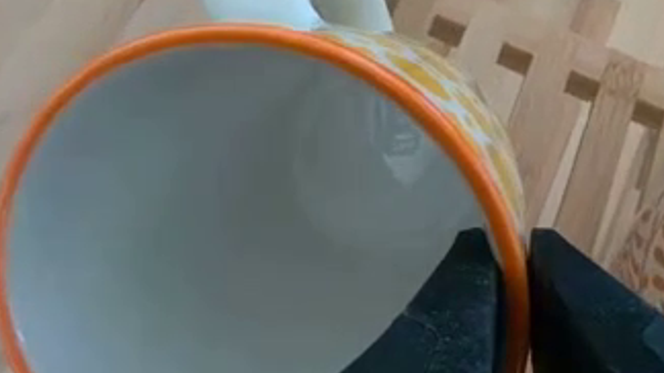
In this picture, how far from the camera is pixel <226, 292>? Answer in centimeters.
14.4 centimeters
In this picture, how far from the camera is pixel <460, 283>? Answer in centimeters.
8.3 centimeters
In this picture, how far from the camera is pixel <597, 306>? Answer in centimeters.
7.5 centimeters
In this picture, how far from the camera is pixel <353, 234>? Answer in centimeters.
15.0 centimeters
